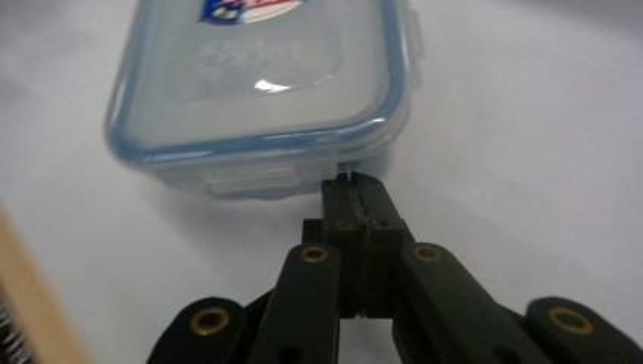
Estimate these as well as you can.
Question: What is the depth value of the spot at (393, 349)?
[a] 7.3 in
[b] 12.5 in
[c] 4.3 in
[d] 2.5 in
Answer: [c]

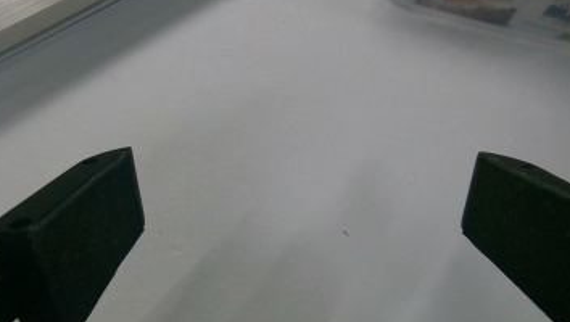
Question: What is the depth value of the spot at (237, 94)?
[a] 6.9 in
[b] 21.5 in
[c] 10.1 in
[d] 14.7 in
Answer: [a]

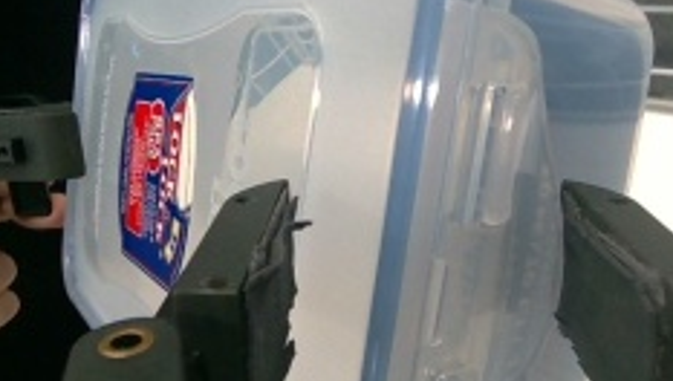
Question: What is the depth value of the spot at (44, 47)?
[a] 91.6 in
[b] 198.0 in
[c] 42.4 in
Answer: [c]

